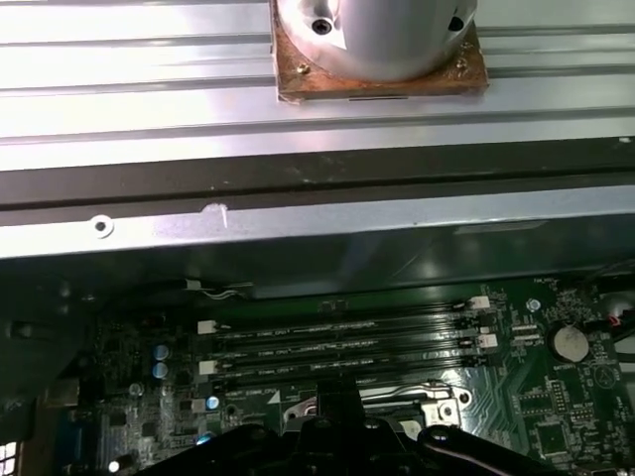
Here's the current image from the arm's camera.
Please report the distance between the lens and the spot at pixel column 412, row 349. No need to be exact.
around 0.22 m
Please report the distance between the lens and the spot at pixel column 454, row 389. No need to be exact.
around 0.22 m
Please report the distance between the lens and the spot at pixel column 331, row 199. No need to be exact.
around 0.08 m
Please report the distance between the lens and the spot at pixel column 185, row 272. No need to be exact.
around 0.16 m
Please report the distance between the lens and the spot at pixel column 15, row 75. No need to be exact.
around 0.28 m
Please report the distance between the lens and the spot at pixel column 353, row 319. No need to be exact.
around 0.22 m
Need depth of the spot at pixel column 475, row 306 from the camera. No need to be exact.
around 0.21 m
